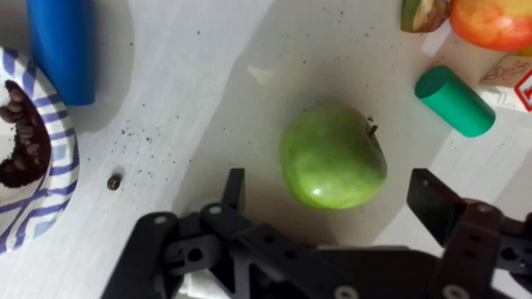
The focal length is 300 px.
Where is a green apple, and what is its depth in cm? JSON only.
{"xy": [332, 155], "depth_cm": 19.0}
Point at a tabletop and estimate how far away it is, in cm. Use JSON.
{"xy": [187, 62], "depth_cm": 20.1}
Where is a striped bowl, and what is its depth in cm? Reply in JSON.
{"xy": [62, 137], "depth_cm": 16.9}
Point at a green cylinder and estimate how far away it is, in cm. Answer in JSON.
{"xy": [455, 101], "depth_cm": 22.1}
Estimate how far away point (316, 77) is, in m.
0.221
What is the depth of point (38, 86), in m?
0.158
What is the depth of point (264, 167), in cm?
23.7
